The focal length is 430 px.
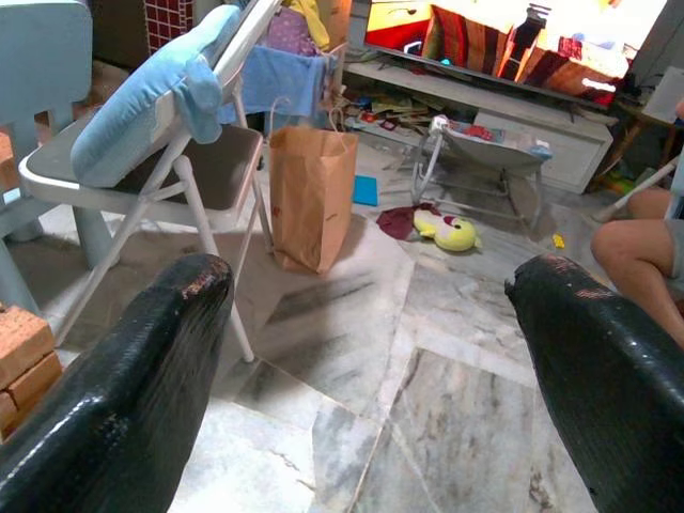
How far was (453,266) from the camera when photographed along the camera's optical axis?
1.41 metres

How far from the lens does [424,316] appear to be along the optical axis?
1.21 meters

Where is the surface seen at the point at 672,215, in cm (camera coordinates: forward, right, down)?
(108.5, 83.2, -9.5)

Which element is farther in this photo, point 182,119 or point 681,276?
point 681,276

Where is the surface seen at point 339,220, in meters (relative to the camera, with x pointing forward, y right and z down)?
(1.252, -0.008, -0.093)

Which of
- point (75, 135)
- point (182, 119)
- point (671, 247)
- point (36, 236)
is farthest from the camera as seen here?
point (36, 236)

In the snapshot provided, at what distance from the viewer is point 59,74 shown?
84.2 cm

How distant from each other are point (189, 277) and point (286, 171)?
1.07 meters

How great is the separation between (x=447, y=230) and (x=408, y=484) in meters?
0.83

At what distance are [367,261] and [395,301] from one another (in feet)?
0.60

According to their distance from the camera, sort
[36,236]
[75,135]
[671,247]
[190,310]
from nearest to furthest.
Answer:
[190,310] → [75,135] → [671,247] → [36,236]

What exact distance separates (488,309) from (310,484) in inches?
28.52

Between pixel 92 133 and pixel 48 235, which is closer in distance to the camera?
pixel 92 133

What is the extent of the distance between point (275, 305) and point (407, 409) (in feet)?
1.41

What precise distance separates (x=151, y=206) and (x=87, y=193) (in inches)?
4.29

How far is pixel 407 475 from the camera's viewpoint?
862mm

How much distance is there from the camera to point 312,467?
2.764 ft

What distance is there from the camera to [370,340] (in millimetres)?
1111

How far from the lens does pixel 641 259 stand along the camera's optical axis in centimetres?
104.9

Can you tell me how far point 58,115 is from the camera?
2.880 feet

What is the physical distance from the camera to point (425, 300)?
1260 millimetres

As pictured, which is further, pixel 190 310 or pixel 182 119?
pixel 182 119

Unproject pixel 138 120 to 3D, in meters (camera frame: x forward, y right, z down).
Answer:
(0.600, -0.283, -0.185)
